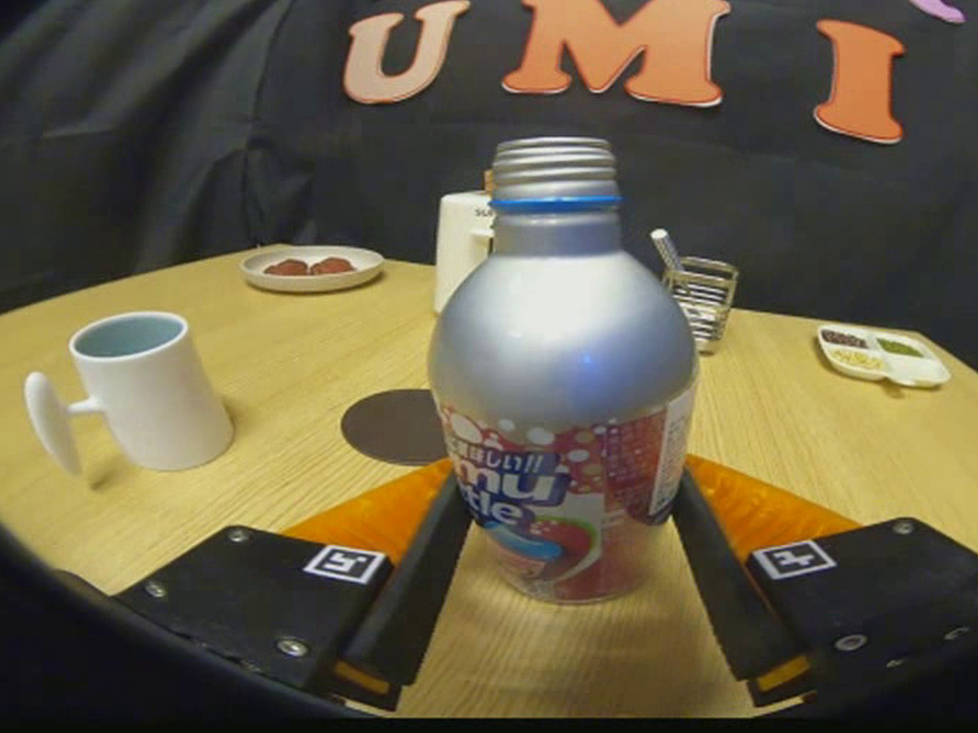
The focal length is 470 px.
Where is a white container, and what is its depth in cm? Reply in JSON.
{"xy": [461, 246], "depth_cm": 44.9}
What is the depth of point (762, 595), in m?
0.065
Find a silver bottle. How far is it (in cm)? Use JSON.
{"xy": [561, 385], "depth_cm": 9.1}
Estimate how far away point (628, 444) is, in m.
0.098
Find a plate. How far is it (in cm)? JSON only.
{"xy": [313, 286], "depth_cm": 51.6}
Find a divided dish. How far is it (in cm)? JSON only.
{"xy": [884, 355], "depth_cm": 45.1}
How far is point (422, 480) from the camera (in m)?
0.129
